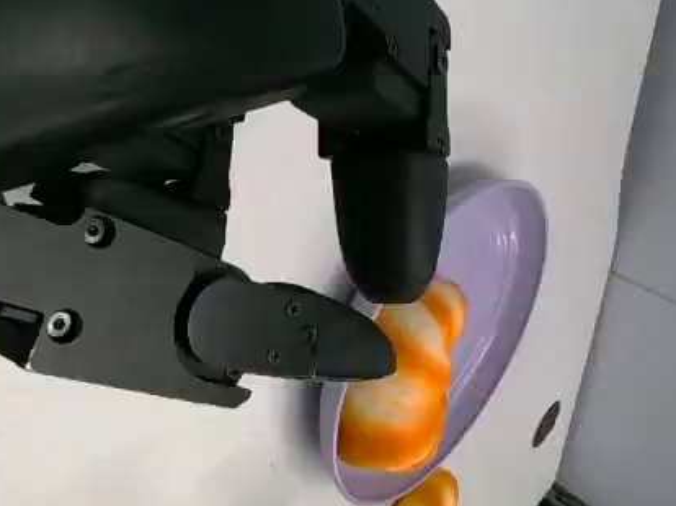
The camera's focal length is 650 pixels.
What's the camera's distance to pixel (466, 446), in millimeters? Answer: about 485 millimeters
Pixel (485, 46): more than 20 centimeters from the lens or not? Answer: yes
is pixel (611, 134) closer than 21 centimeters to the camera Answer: no
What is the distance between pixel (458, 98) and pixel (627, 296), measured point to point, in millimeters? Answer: about 371 millimeters
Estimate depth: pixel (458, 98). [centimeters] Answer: about 28.4 centimeters
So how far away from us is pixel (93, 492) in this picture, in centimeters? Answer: about 22.6 centimeters
